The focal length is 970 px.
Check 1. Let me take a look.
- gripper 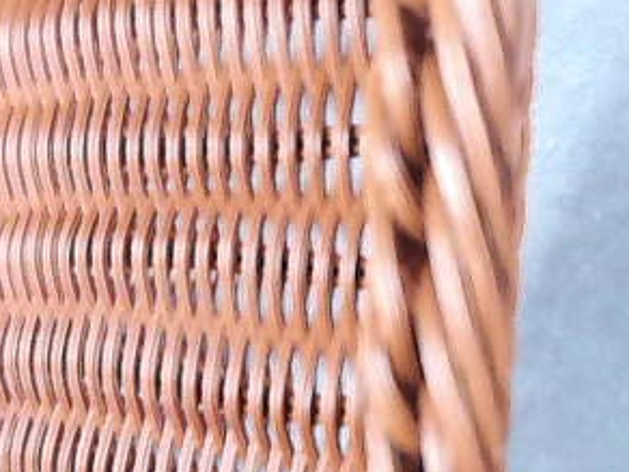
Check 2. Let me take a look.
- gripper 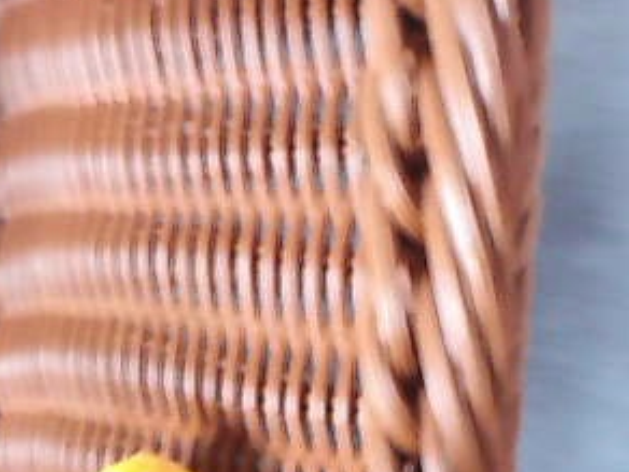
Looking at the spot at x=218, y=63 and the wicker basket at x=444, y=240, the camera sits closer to the wicker basket at x=444, y=240.
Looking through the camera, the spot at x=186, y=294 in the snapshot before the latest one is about 198 millimeters away.
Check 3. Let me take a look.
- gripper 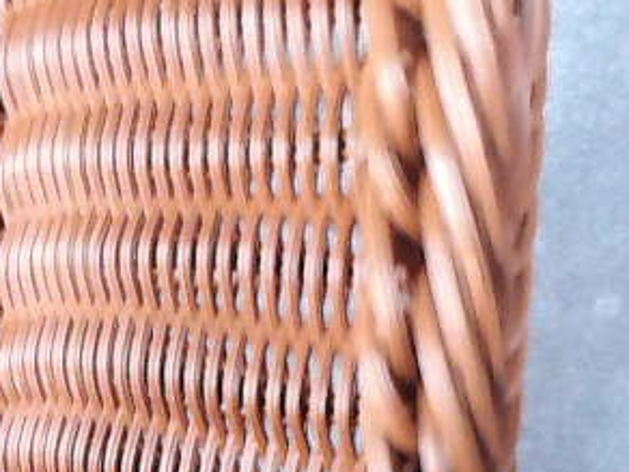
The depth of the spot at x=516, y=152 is 93 millimeters.
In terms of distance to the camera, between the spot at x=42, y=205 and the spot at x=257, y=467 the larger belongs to the spot at x=42, y=205.
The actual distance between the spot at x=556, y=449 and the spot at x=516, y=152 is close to 282 millimeters.
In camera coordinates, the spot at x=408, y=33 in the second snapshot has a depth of 99 millimeters.
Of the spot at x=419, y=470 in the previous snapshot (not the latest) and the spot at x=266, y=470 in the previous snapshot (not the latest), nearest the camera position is the spot at x=419, y=470 in the previous snapshot (not the latest).
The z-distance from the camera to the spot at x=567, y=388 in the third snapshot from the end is 433 millimeters.
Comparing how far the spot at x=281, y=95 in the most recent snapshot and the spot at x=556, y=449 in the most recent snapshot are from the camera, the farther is the spot at x=556, y=449 in the most recent snapshot.
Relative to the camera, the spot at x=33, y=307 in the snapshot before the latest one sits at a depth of 225 millimeters.
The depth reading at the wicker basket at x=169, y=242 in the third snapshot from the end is 203 millimeters.
